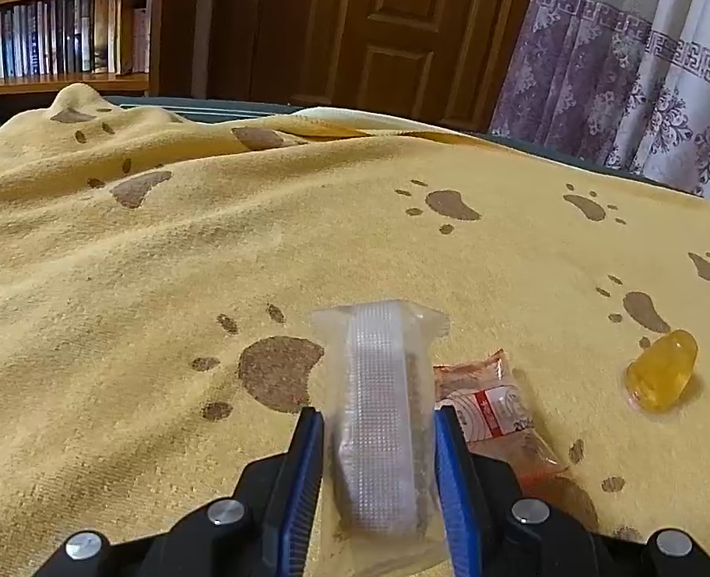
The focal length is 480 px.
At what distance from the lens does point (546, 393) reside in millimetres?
227

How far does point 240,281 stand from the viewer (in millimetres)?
249

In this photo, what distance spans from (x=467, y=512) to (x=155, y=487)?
0.133m

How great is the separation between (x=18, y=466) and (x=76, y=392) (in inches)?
1.73

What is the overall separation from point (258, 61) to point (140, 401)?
4.004ft

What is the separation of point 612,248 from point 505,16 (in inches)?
40.66

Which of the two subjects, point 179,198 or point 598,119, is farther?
point 598,119

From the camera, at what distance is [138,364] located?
0.645ft

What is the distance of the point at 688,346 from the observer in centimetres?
21.0

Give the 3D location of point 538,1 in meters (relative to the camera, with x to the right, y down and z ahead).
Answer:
(0.394, -0.635, 0.860)

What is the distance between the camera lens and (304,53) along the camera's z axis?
117.7cm

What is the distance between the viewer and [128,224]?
10.10 inches

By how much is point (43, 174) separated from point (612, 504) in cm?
37.4

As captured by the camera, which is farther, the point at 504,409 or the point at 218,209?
the point at 218,209

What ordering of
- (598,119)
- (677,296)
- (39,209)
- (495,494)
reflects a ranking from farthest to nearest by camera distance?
(598,119)
(677,296)
(39,209)
(495,494)

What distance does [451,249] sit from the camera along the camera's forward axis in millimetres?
309

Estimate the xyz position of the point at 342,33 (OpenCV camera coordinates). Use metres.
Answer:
(-0.038, -0.674, 1.143)

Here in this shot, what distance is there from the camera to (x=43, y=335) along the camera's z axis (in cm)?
18.9

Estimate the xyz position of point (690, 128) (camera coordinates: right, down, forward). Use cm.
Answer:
(51.8, -25.4, 58.3)

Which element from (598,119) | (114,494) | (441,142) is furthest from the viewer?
(598,119)

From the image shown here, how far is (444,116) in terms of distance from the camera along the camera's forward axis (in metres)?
1.278

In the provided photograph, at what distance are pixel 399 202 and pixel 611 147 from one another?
754 millimetres

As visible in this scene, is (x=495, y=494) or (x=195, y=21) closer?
(x=495, y=494)
